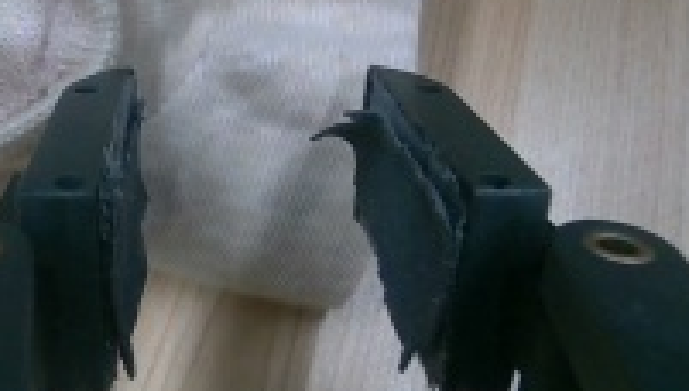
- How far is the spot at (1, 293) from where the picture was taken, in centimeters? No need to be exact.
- It's 6 cm away.
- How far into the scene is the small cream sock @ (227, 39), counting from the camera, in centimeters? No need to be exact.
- 11 cm from the camera.
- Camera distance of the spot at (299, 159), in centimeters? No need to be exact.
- Looks like 11 cm.
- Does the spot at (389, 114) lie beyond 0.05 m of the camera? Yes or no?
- yes
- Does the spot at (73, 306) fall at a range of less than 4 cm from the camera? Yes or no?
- no
